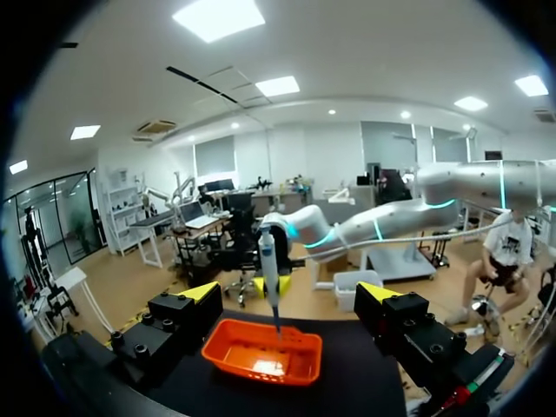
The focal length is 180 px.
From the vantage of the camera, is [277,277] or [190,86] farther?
[190,86]

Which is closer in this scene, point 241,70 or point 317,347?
point 317,347

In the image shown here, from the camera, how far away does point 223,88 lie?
2146mm

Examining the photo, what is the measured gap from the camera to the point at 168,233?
68.83 inches

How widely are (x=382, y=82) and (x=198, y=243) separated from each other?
383.0 cm

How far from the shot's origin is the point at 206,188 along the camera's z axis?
521.1cm

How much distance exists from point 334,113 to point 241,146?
2845 mm

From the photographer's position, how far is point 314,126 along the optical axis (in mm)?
4532

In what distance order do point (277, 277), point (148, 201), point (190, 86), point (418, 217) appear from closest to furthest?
point (277, 277) < point (418, 217) < point (190, 86) < point (148, 201)

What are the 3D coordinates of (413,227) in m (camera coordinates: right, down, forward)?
(0.330, 0.026, 0.397)

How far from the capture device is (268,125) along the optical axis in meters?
4.59

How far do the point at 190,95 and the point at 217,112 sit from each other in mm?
1132

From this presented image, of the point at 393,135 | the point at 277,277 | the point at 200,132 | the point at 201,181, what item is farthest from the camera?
the point at 201,181

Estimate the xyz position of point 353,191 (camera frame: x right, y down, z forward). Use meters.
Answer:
(1.641, -0.636, 4.332)

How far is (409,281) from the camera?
1661 millimetres

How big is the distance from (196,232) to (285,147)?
376.0 centimetres

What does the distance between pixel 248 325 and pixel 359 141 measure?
198.80 inches

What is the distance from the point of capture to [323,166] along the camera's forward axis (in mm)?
4760

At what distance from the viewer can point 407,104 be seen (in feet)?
8.27

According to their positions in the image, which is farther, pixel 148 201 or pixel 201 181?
pixel 201 181

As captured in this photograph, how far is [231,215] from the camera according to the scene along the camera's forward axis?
228.6cm

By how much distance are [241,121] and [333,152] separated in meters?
2.50

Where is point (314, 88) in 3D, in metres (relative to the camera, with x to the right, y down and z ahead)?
(0.471, -2.164, 2.515)
